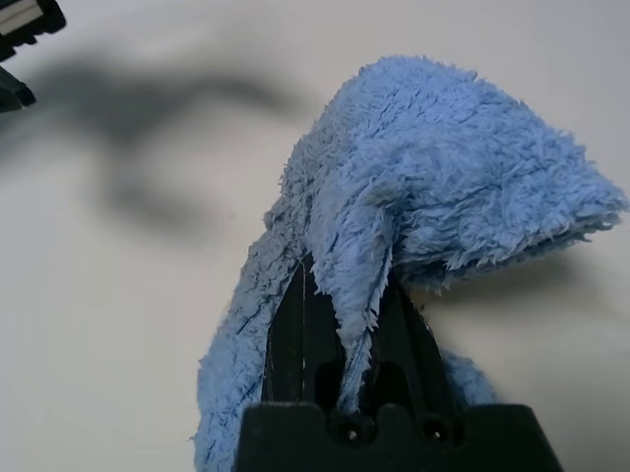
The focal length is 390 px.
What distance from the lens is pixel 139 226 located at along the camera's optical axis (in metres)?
0.170

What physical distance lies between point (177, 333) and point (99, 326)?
3.4 centimetres

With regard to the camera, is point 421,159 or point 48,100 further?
point 48,100

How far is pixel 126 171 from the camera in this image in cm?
19.2

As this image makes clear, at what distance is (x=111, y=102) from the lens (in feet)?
0.747

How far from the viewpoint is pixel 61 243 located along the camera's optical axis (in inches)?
6.88

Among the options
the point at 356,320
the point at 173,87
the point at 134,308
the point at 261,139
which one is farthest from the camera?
the point at 173,87

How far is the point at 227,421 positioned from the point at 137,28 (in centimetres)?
27.6

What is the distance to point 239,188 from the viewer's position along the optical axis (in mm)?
169

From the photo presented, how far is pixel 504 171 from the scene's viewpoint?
3.73 inches

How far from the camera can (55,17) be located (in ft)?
0.561

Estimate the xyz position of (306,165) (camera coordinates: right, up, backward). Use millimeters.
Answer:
(-1, 23, -126)

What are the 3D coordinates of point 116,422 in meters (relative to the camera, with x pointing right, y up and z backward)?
(-0.062, -0.060, -0.124)

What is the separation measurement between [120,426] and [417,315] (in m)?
0.101

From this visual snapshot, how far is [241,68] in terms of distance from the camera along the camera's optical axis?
0.712 ft

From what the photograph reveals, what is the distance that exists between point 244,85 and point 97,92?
9.9 centimetres

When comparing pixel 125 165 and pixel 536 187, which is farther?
pixel 125 165

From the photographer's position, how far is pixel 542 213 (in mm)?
91

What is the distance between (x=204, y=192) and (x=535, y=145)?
0.128 meters

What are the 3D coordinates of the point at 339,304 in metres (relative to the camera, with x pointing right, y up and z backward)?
(0.007, -0.016, -0.090)

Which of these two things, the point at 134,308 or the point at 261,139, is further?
the point at 261,139

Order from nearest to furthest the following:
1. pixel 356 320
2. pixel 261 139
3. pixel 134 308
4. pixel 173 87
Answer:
pixel 356 320 < pixel 134 308 < pixel 261 139 < pixel 173 87

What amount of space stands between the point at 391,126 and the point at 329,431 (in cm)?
7.9
